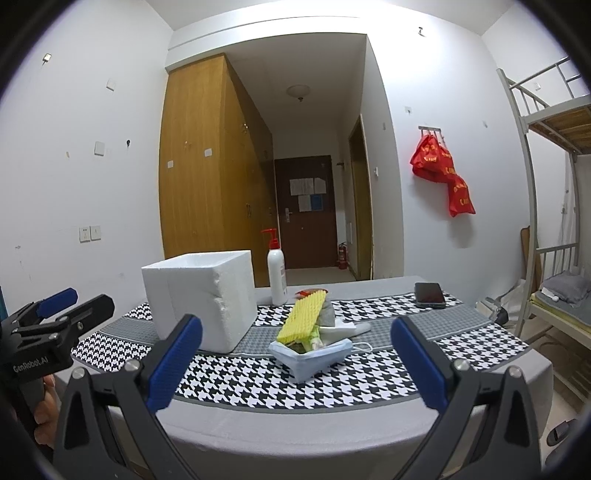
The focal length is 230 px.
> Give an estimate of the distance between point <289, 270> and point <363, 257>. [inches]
about 62.0 inches
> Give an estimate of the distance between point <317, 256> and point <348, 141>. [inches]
about 82.9 inches
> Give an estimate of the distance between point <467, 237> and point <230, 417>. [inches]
about 71.9 inches
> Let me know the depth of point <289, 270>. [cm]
about 415.5 centimeters
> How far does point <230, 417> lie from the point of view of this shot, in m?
about 0.215 meters
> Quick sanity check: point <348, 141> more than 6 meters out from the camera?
no
